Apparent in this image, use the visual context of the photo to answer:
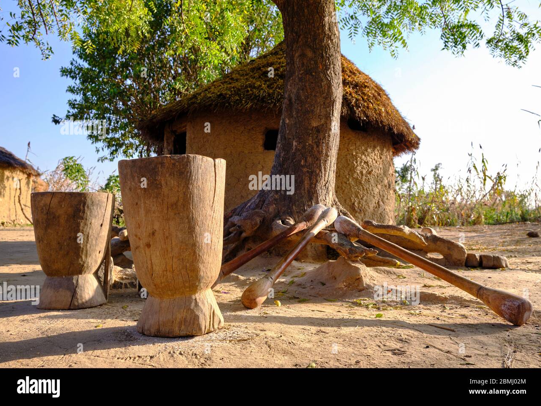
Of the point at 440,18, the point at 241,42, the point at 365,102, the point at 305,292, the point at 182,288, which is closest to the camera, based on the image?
the point at 182,288

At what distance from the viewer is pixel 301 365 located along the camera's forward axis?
1752 mm

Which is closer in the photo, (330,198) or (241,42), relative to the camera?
(330,198)

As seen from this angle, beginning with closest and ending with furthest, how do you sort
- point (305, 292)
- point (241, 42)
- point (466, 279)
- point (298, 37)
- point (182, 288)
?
point (182, 288) < point (466, 279) < point (305, 292) < point (298, 37) < point (241, 42)

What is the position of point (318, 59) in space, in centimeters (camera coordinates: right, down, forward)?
(56, -166, 451)

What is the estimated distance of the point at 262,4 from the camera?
28.0 ft

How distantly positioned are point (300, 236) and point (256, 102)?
9.59 ft

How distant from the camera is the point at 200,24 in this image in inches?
304

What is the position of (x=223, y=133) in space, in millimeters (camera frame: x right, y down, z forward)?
(-741, -1092, 6139)

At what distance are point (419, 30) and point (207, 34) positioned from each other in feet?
15.1

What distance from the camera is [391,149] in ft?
22.0

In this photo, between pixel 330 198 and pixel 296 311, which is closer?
pixel 296 311

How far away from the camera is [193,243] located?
83.6 inches

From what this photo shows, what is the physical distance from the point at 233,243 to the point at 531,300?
2.71m

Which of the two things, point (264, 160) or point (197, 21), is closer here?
point (264, 160)

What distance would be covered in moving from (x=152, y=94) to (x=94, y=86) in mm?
1615

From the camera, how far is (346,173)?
6055 millimetres

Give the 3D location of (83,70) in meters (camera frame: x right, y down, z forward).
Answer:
(-5.36, -3.78, 11.18)

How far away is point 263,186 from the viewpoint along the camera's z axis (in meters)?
4.75

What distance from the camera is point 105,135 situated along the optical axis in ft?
39.4

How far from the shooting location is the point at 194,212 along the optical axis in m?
2.11

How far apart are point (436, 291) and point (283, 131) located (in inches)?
95.5

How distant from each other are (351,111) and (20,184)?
37.9ft
